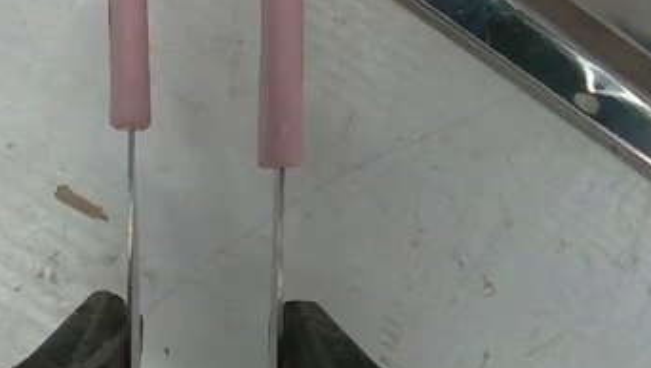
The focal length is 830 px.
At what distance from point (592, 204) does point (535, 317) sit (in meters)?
0.028

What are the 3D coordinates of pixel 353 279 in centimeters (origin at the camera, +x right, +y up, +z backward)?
(0.6, -2.1, -18.3)

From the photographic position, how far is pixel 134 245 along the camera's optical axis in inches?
6.89

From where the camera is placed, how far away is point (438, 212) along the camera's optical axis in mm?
183

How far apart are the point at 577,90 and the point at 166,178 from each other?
0.087 meters

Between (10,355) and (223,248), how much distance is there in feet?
0.176

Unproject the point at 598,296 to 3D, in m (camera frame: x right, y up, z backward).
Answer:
(0.060, -0.025, -0.192)

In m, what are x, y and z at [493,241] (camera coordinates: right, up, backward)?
(0.036, -0.013, -0.186)

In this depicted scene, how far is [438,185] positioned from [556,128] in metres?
0.027

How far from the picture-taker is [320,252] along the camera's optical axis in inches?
7.13

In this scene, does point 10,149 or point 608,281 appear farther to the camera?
point 608,281

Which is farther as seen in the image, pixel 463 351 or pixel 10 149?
pixel 463 351

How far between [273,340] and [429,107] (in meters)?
0.061

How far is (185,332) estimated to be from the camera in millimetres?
180

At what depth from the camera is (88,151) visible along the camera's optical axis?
0.170 m

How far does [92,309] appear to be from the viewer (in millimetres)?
124

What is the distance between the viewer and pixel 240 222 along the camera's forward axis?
17.7 centimetres

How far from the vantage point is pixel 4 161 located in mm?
167

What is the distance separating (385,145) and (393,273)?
0.093 feet

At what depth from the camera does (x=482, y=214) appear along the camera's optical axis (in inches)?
7.26
